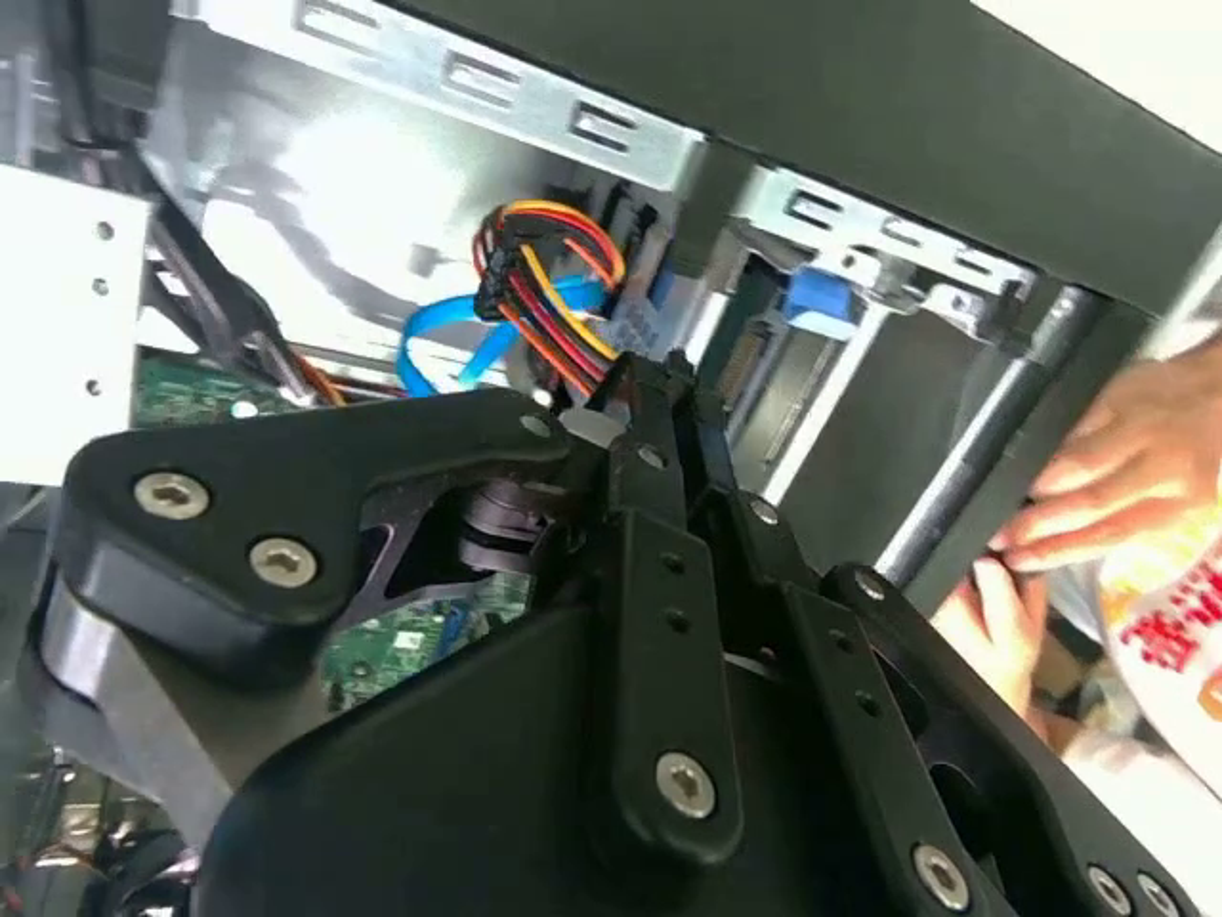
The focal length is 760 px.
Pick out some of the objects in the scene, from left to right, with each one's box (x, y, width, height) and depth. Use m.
1. green circuit board: [134, 353, 166, 75]; 0.287 m
2. multicolored wire bundle: [294, 353, 54, 54]; 0.245 m
3. green circuit board: [323, 602, 133, 111]; 0.390 m

